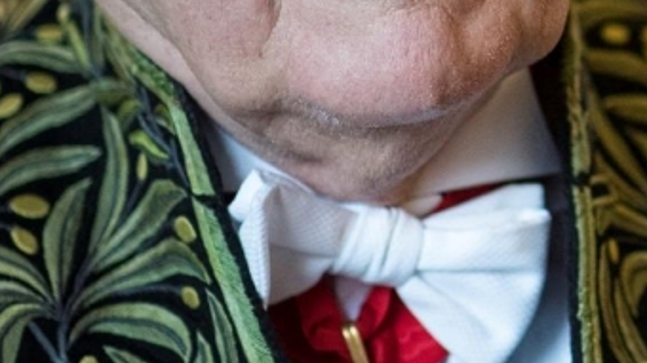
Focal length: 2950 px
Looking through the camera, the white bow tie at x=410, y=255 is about 100.9 centimetres away.
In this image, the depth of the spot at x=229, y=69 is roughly 94.8 centimetres.
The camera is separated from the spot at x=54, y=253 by 99.9 centimetres.
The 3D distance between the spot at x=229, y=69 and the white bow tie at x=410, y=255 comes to 10.2 centimetres.
